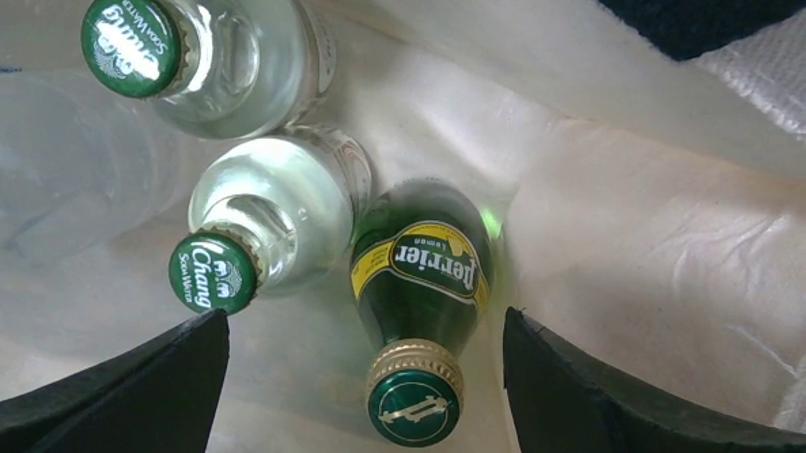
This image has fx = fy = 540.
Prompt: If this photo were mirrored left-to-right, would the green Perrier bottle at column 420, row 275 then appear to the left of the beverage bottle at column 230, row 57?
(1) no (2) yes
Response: 2

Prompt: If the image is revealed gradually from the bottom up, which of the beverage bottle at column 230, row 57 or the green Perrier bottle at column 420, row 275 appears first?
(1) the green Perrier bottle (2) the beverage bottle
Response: 1

